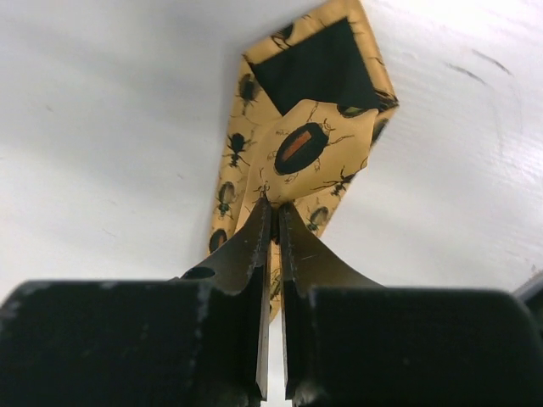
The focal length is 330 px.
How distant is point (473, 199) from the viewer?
0.203 meters

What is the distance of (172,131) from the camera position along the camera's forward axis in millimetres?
193

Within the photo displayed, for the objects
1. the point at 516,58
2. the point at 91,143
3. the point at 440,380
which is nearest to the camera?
the point at 440,380

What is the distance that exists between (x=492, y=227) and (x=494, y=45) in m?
0.111

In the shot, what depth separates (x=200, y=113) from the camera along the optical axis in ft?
0.612

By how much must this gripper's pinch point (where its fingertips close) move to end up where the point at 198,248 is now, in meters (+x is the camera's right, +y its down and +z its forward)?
(-0.055, 0.009, 0.084)

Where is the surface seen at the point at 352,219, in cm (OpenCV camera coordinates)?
(4.8, 0.5, 21.1)

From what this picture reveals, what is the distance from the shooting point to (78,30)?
17.2 centimetres

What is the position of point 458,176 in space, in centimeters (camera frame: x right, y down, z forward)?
(10.8, -2.1, 19.5)

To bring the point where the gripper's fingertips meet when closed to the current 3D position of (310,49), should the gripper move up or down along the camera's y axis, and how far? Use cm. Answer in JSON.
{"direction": "up", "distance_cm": 9.5}

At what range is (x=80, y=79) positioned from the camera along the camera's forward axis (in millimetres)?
183

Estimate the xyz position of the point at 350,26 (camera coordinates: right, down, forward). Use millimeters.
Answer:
(34, -86, 151)

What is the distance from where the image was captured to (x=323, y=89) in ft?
0.540

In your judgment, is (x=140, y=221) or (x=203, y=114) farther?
(x=140, y=221)

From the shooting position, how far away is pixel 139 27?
169 millimetres

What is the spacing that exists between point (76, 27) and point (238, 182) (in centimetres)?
12.0

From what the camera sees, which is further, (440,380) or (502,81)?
(502,81)

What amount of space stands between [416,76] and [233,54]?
9.5cm

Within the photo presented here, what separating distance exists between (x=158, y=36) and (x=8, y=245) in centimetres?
19.9

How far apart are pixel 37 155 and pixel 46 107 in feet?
0.115

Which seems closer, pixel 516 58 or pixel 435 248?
pixel 516 58

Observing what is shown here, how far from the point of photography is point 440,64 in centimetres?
16.3

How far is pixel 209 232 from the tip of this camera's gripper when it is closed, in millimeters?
87

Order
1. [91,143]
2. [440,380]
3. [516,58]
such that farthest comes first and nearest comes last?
[91,143]
[516,58]
[440,380]

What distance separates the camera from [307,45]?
157mm

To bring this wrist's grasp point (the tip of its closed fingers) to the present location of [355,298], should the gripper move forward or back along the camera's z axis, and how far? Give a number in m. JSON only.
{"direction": "back", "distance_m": 0.115}
